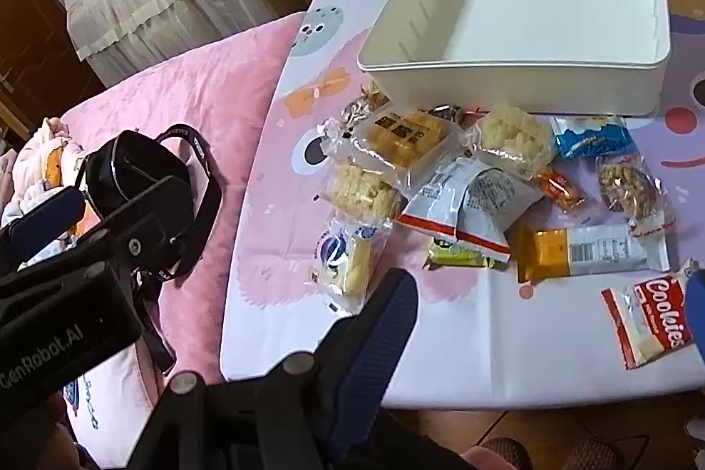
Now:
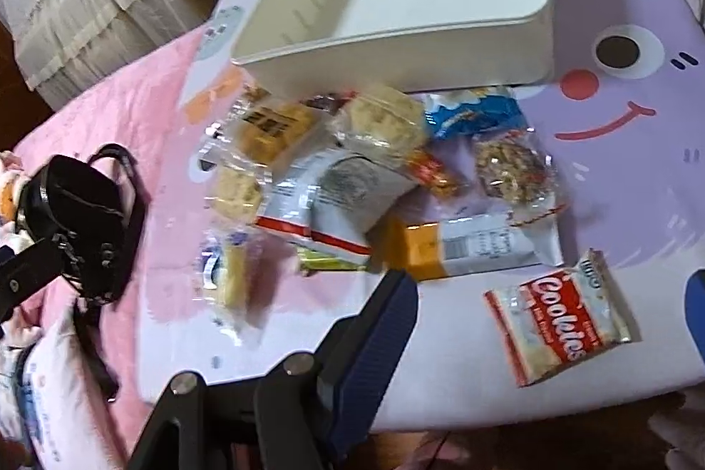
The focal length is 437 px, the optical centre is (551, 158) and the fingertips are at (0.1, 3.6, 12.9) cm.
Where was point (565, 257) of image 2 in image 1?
[671, 264]
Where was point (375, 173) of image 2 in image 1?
[511, 184]
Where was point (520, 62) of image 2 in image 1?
[638, 98]
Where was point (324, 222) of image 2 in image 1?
[471, 224]
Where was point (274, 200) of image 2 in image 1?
[418, 201]
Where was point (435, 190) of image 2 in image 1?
[561, 201]
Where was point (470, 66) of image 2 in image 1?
[593, 97]
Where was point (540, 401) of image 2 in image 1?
[642, 381]
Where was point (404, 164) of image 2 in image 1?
[534, 177]
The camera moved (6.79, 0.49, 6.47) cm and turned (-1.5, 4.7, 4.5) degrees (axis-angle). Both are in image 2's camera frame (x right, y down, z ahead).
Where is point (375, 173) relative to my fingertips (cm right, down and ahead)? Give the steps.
Same point in image 1: (511, 184)
Lens distortion: too large to triangulate
Depth ≈ 30.8 cm
Right of the camera ≈ -13.2 cm
Down from the camera ≈ 1.1 cm
From the fingertips = (right, down, depth) - fingertips = (-13.2, 1.1, 30.8) - (0.1, 3.6, 12.9) = (-13.3, -2.5, 17.9) cm
If I closed now, would that point be between the fingertips? no
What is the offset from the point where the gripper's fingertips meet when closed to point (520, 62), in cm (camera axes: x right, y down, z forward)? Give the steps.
Same point in image 1: (638, 98)
Lens distortion: small
Without the rotation = (638, 98) rotated by (1.5, -4.7, -4.5) degrees = (596, 82)
Parallax in x = 596 - 520 = 76 px
Pixels from centre = 596 - 551 = 45 px
Depth = (focal length · move right - pixels from centre · move ahead) / parallax = (437 · 6.79 - 45 · 6.47) / 76 = (2967.23 - 291.15) / 76 = 2676.08 / 76 = 35.2 cm
Right of the camera ≈ -2.6 cm
Down from the camera ≈ -7.9 cm
From the fingertips = (right, down, depth) - fingertips = (-2.6, -7.9, 35.2) - (0.1, 3.6, 12.9) = (-2.7, -11.5, 22.3) cm
If I closed now, would that point be between the fingertips? no
